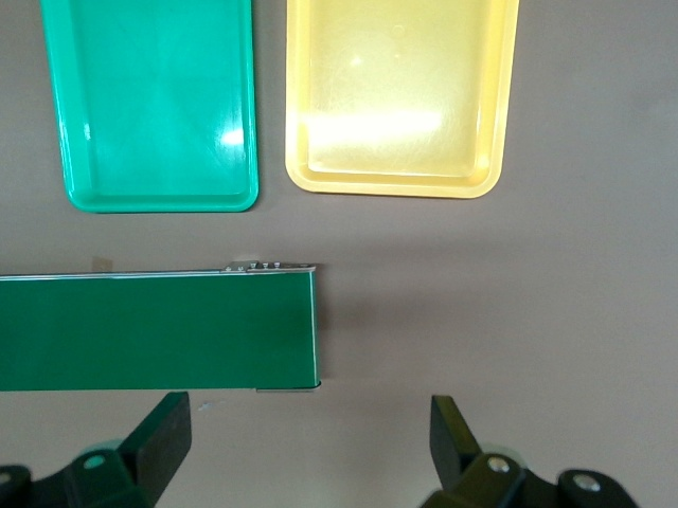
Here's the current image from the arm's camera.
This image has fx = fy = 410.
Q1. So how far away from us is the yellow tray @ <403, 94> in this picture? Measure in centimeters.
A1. 51.1 cm

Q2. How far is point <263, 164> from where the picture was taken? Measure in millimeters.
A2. 535 mm

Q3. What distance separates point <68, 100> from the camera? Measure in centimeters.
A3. 51.5 cm

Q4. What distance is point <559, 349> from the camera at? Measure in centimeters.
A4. 56.8 cm

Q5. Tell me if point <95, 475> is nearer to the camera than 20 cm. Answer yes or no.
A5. yes

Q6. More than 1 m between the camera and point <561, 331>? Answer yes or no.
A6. no

